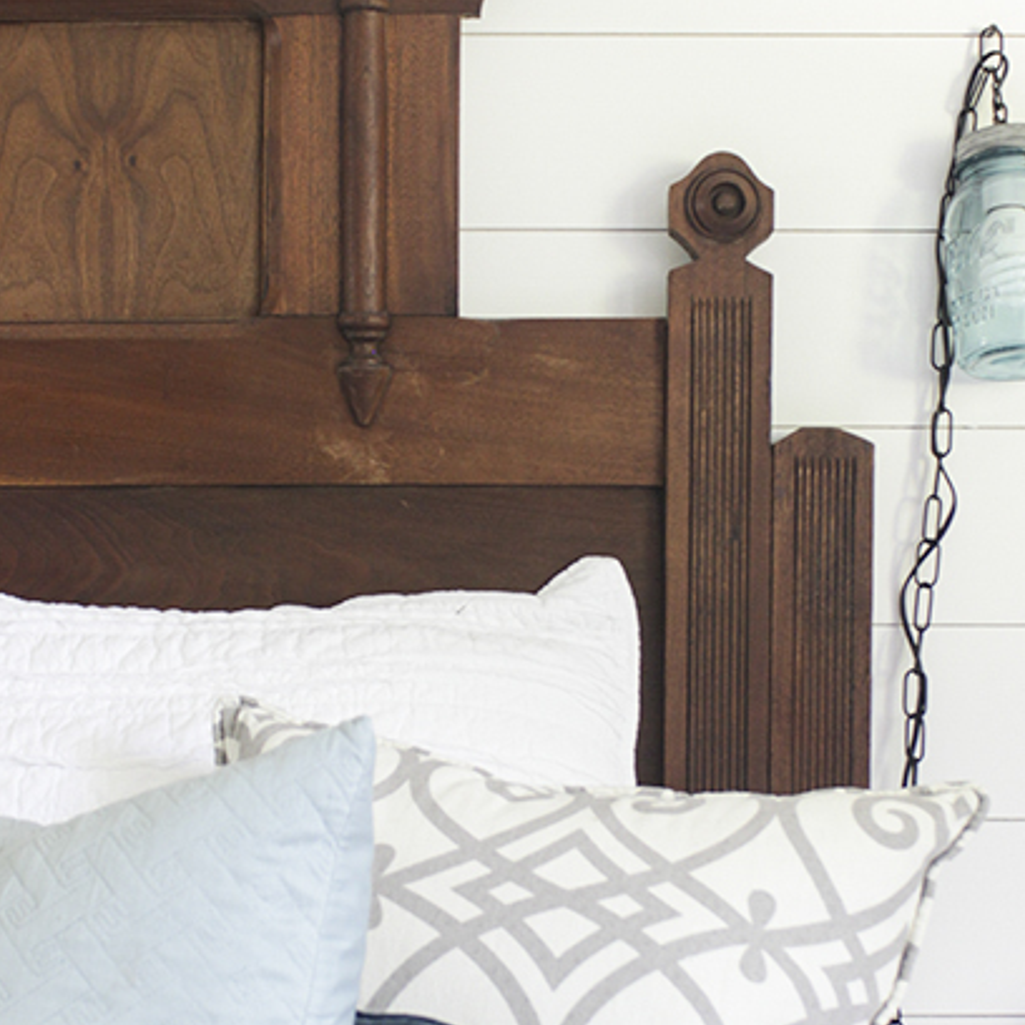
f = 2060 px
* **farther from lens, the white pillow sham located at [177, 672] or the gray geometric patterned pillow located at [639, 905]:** the white pillow sham
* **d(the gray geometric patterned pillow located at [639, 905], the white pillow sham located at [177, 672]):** 0.44 m
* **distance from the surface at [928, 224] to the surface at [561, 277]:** 0.33 m
